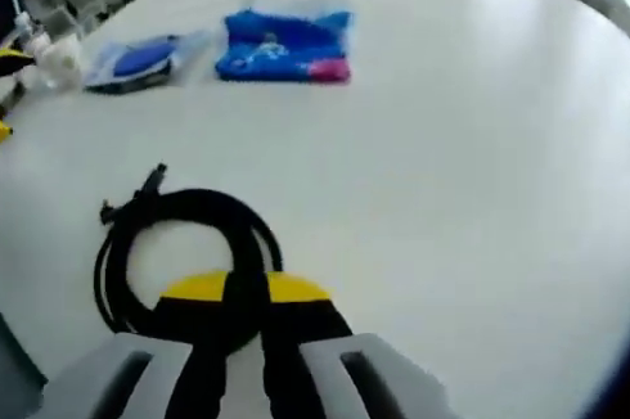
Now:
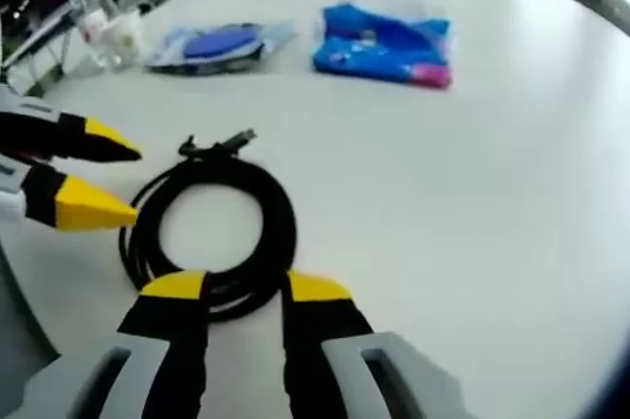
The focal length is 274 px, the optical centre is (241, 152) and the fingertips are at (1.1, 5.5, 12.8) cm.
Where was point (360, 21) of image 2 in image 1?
[260, 24]
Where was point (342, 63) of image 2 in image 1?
[243, 68]
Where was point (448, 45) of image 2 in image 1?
[347, 38]
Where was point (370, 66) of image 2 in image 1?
[270, 68]
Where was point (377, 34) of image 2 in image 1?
[278, 35]
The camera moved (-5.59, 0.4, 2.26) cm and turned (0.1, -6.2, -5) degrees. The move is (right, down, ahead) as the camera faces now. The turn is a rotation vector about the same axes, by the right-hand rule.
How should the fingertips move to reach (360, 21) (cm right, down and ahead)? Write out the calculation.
Same point in image 1: (260, 24)
Lens distortion: too large to triangulate
Estimated depth ≈ 22.4 cm
Right of the camera ≈ 11.5 cm
Down from the camera ≈ -12.7 cm
From the fingertips = (right, down, depth) - fingertips = (11.5, -12.7, 22.4) - (1.1, 5.5, 12.8) = (10.4, -18.2, 9.6) cm
Between the fingers? no
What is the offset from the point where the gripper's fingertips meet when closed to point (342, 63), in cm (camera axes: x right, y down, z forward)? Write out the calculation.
Same point in image 1: (243, 68)
Lens distortion: too large to triangulate
Estimated depth ≈ 22.7 cm
Right of the camera ≈ 9.2 cm
Down from the camera ≈ -8.1 cm
From the fingertips = (right, down, depth) - fingertips = (9.2, -8.1, 22.7) - (1.1, 5.5, 12.8) = (8.1, -13.6, 9.9) cm
Between the fingers? no
